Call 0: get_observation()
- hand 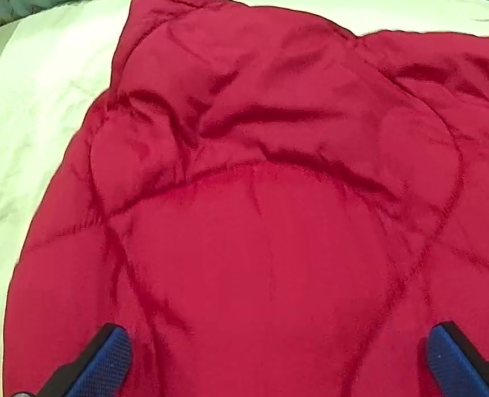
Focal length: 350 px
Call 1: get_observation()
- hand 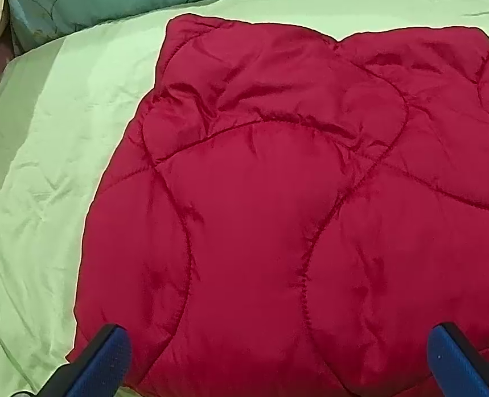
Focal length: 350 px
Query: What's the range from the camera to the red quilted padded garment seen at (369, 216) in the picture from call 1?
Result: The depth is 17.3 cm.
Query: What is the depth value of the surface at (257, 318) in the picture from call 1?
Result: Maybe 16.3 cm.
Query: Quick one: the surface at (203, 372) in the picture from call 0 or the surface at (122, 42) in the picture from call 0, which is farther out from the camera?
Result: The farther one is the surface at (122, 42) in the picture from call 0.
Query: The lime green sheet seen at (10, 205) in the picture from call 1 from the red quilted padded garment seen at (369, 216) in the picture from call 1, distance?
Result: roughly 39.5 cm
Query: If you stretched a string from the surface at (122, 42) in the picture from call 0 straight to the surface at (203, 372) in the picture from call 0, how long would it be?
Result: approx 18.6 cm
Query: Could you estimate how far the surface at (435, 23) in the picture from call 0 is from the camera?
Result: Around 35.5 cm.
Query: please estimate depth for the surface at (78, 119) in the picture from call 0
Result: Looks like 30.2 cm.
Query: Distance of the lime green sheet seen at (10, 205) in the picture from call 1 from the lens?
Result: Somewhere near 35.8 cm.
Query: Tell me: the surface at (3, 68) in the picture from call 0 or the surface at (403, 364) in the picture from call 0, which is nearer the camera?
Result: The surface at (403, 364) in the picture from call 0 is nearer.
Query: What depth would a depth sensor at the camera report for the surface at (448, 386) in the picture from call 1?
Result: About 7.8 cm from the camera.
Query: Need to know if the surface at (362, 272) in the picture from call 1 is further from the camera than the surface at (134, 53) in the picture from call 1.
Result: Nope.
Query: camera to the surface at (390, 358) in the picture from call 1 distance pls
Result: 14.2 cm.
